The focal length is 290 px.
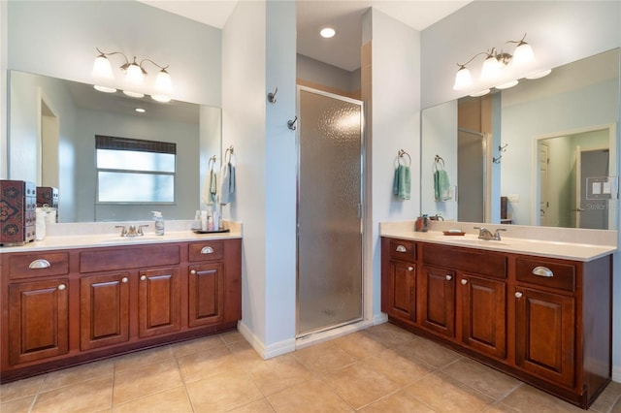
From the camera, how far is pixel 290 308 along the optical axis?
2.17 metres

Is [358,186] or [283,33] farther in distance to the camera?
[358,186]

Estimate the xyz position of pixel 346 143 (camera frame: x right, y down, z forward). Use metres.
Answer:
(0.32, -0.56, 2.58)

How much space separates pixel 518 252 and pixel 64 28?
3.59 metres

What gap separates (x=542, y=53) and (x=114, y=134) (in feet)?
11.2

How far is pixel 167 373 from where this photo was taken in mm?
1849

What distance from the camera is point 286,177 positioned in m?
2.15

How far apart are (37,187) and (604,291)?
3.81m

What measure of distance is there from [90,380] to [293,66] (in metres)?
2.49

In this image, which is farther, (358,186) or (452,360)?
(358,186)

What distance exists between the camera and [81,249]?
190cm

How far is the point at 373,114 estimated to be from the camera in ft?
8.64

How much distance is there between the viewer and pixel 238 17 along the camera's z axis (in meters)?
2.48

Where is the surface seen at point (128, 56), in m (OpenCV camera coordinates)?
(-1.55, -1.28, 2.47)

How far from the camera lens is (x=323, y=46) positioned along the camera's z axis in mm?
3297

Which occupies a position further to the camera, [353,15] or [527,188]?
[353,15]

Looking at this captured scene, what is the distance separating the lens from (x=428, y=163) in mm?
2914

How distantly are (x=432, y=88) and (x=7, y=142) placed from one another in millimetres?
3480

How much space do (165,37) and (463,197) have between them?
3.09m

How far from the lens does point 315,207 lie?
7.79ft

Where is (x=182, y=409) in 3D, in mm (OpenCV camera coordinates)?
(-673, 1072, 1525)
